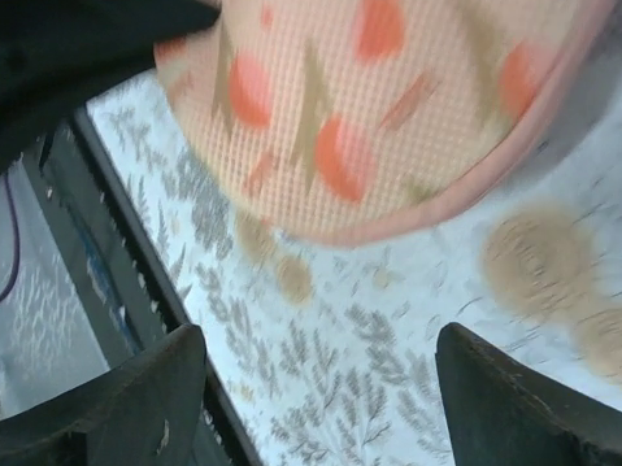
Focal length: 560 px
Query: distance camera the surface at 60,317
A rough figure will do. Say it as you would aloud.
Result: twenty-three inches
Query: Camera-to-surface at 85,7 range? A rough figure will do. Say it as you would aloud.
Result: nine inches
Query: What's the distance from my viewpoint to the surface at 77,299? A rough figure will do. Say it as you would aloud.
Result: twenty-two inches
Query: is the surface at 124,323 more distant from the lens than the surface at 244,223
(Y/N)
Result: Y
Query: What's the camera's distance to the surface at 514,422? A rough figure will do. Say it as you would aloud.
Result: three inches
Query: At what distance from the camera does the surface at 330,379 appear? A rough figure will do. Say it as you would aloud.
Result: twelve inches
